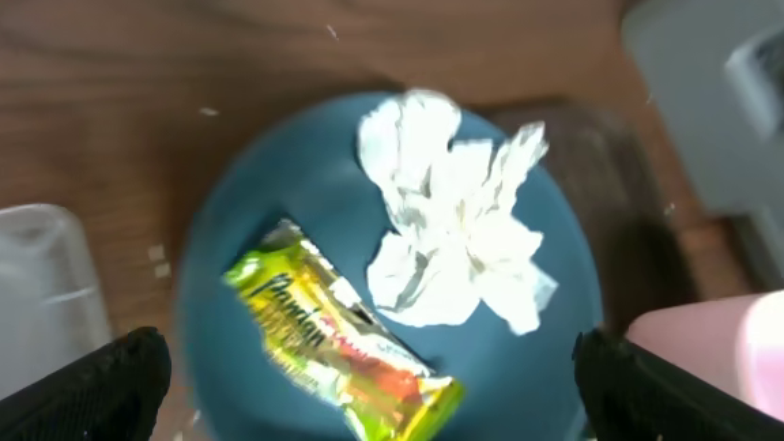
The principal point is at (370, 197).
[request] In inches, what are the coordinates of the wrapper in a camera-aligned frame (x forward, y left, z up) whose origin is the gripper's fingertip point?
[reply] (4.6, 0.6, -1.6)
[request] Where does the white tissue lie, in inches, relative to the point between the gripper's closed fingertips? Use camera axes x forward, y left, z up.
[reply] (5.4, -1.7, -0.1)
